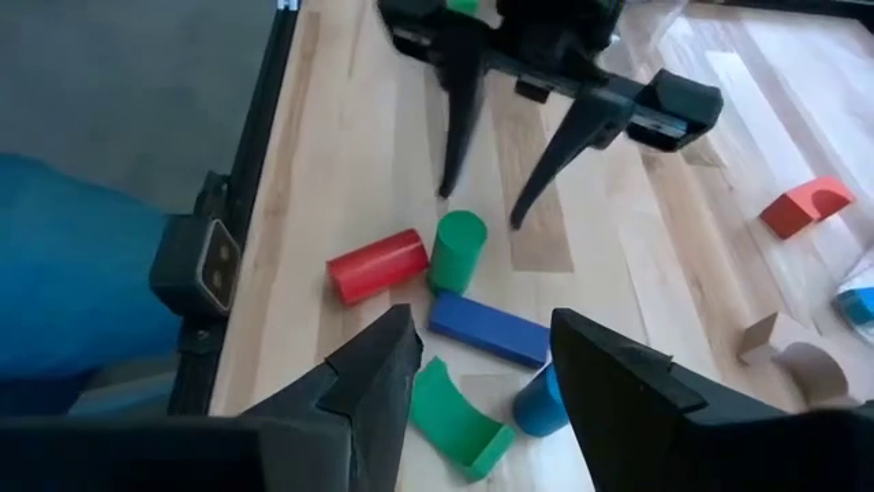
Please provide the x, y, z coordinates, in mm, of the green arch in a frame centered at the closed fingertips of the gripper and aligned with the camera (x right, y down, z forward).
(-3, 80, 139)
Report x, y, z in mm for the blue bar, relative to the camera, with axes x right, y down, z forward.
(27, 50, 275)
